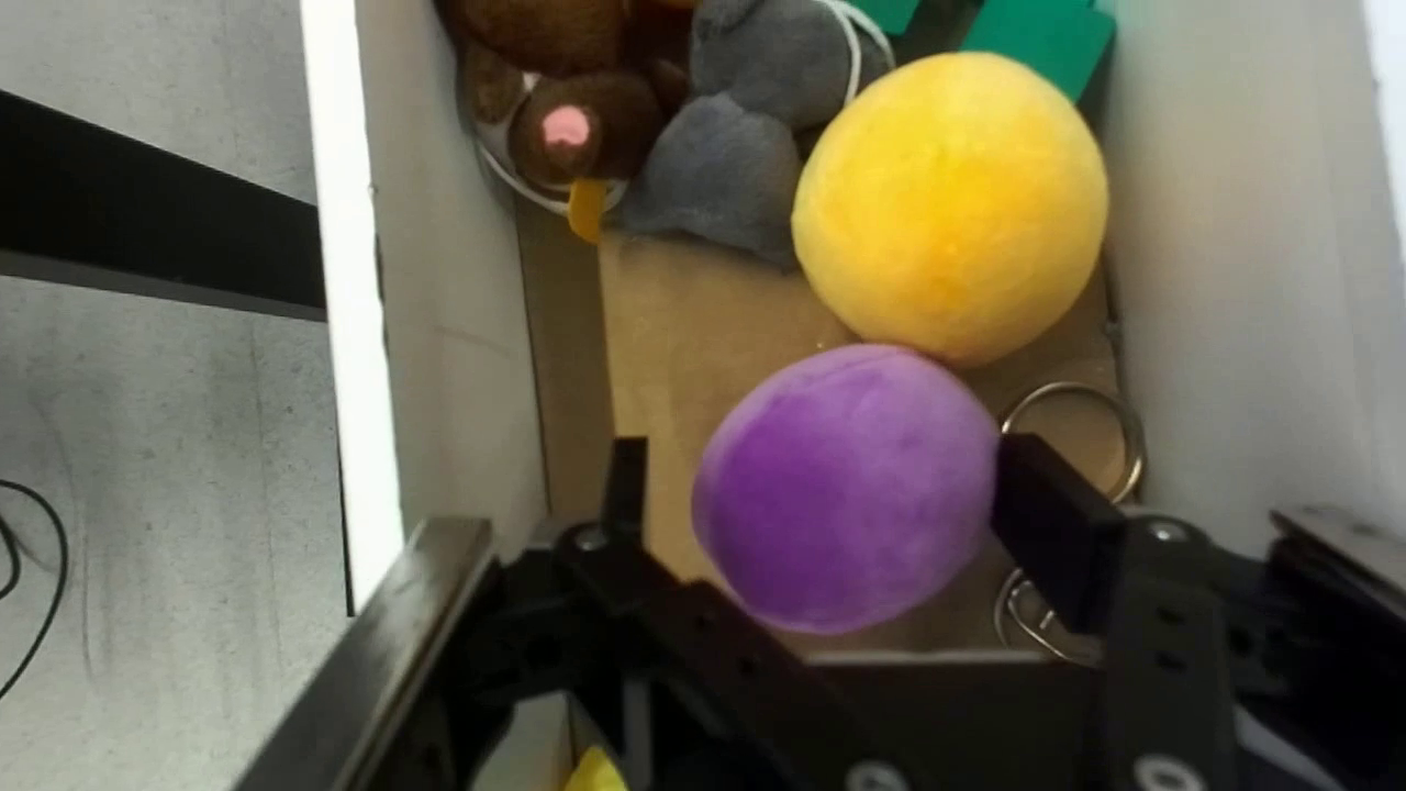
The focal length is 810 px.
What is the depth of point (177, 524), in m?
0.759
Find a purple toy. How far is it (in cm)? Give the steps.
Location: (849, 496)
Opposite edges: (720, 574), (978, 402)
Size in the image = sqrt((978 - 720)**2 + (574 - 402)**2) = 310 px
Physical size ~ 6.2 cm
Distance = focal length * physical size / size in the image = 810 * 6.2 / 310 = 16.2 cm
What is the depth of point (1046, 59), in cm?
18.5
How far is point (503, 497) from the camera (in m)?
0.193
